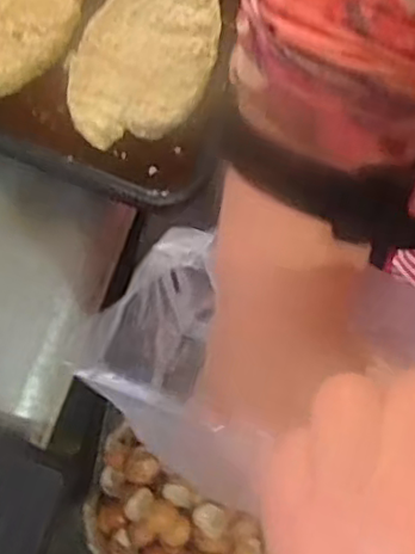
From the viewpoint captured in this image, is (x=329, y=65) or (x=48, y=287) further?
(x=48, y=287)

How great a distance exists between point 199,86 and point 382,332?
0.803 ft

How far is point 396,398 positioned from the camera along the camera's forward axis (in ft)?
0.64

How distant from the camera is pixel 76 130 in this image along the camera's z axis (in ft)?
1.50

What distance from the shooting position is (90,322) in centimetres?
50.7

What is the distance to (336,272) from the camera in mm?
283

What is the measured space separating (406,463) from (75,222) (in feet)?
1.24

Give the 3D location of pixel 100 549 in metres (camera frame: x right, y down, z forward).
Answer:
(-0.139, 0.348, 0.958)

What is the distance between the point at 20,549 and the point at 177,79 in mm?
309

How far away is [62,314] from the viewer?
0.51m

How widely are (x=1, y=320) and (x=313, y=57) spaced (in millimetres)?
340

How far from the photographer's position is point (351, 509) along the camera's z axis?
183mm

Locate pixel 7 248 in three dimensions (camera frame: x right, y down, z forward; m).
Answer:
(-0.145, -0.021, 0.512)

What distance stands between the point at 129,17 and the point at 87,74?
49 millimetres

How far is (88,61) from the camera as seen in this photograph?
0.46 meters

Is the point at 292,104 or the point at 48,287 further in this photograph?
the point at 48,287

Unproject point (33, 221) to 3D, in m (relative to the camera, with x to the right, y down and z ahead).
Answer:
(-0.127, -0.041, 0.516)

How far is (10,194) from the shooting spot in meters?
0.52

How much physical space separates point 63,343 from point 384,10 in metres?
0.34

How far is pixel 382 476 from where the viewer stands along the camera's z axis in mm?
183
